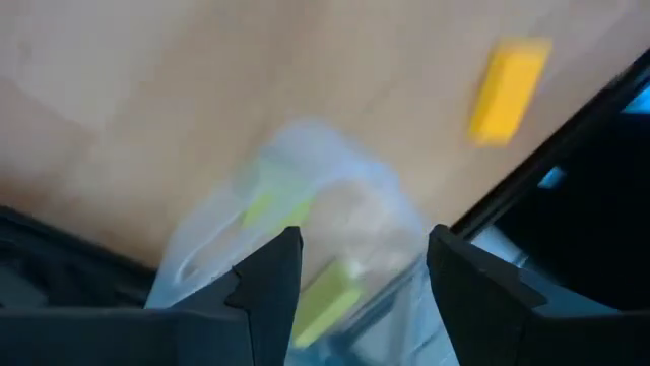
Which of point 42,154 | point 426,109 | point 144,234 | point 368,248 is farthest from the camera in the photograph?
point 368,248

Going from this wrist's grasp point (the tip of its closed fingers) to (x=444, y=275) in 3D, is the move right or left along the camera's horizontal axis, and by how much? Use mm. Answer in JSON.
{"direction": "right", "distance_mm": 19}

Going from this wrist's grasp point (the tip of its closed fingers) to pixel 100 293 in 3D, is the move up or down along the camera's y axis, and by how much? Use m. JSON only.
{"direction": "down", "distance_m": 0.035}

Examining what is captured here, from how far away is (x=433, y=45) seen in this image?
18.8 cm

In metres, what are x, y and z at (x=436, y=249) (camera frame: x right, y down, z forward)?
(0.030, 0.017, 0.090)

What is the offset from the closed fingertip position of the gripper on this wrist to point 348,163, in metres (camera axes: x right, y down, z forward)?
(0.003, -0.034, 0.099)

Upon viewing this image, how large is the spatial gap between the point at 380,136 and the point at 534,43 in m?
0.119

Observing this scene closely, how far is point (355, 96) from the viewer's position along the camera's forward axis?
18.8 centimetres

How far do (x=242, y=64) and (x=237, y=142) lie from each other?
4.1 cm

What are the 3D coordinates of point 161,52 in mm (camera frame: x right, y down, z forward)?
(-74, -60, 145)

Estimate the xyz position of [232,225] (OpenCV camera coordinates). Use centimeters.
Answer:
(-5.9, 2.4, 20.1)

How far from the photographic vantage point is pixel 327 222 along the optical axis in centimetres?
22.7

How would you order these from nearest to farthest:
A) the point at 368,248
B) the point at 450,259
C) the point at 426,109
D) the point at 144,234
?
the point at 450,259 < the point at 144,234 < the point at 426,109 < the point at 368,248

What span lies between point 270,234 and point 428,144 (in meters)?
0.122

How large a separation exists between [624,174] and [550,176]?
54 millimetres

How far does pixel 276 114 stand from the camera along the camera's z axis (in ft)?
0.580

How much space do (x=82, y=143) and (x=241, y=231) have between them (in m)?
0.094

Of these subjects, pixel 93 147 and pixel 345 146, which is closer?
pixel 93 147

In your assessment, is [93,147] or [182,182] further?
[182,182]

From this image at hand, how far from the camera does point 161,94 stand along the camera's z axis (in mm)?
153

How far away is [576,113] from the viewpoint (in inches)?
10.26

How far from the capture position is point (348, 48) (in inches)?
6.78

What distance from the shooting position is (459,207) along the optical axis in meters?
0.269

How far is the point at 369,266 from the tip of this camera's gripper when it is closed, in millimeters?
165

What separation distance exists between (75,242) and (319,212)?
13.6cm

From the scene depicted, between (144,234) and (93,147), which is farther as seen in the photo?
(144,234)

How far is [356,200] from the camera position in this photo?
0.227 metres
